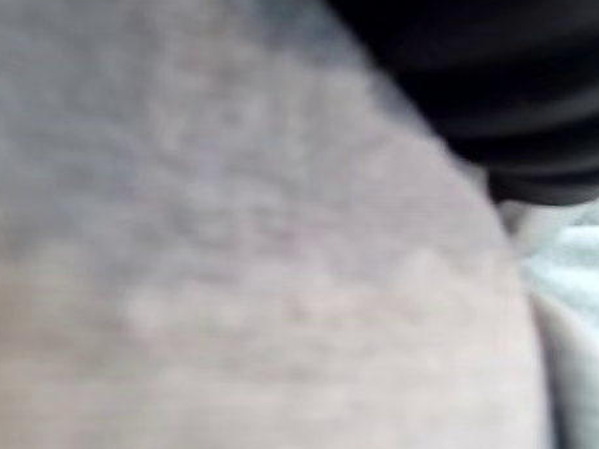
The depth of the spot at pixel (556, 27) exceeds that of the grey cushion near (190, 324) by 24mm.
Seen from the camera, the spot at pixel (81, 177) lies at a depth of 69mm.
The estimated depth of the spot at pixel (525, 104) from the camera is 78mm.
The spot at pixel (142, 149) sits 84mm from the camera.
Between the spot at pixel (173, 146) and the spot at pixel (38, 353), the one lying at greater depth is the spot at pixel (173, 146).
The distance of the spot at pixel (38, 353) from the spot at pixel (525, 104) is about 91mm.
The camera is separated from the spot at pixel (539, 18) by 74mm.
